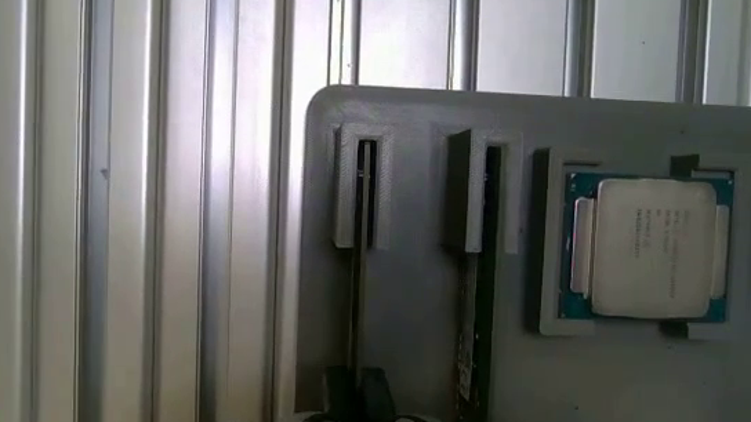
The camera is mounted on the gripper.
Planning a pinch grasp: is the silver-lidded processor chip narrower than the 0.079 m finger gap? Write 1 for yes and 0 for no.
1
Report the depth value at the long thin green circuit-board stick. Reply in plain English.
About 0.155 m from the camera.
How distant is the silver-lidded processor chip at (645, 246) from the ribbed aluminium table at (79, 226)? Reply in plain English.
Close to 0.178 m.
